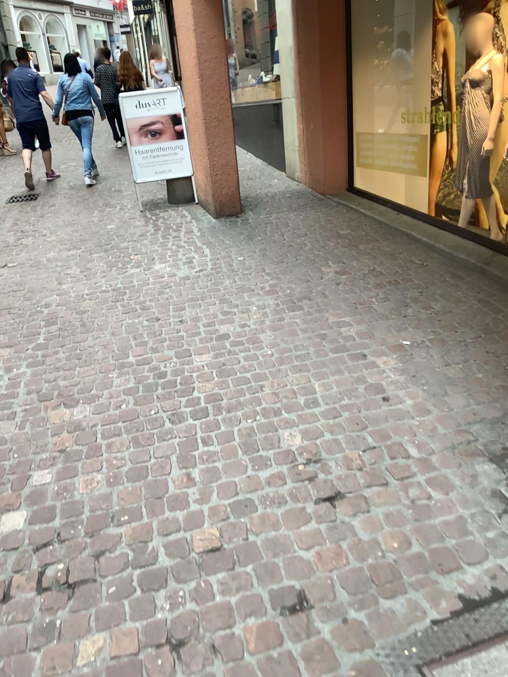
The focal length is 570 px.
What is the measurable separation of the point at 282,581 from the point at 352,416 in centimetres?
92

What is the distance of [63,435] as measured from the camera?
2603 mm

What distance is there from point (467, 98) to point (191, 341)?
3014 mm

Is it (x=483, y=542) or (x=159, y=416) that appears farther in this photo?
(x=159, y=416)

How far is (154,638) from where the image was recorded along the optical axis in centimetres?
167

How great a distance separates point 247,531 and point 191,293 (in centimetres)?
221

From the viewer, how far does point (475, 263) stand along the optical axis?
12.9 ft

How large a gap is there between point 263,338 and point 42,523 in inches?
62.4

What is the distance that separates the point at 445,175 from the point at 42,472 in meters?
3.98

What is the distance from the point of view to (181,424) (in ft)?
8.54

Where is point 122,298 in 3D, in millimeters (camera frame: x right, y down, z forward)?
(-924, -279, 3976)

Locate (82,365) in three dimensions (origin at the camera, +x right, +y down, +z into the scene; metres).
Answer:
(-0.96, 0.15, 3.18)

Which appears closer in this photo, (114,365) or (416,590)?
(416,590)

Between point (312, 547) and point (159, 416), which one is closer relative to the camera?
point (312, 547)

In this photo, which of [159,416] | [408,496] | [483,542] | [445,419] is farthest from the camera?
[159,416]

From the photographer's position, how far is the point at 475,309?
11.0ft

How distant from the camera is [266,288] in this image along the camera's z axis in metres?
3.90

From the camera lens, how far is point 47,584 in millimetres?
1862

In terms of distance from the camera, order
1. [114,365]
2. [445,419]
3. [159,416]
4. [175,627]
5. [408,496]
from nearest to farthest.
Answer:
[175,627] < [408,496] < [445,419] < [159,416] < [114,365]

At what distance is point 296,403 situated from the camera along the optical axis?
8.77ft

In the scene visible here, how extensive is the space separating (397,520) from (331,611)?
436mm

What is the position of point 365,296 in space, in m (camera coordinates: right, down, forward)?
(0.72, -0.27, 3.66)

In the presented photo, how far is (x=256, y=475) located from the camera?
7.40 ft
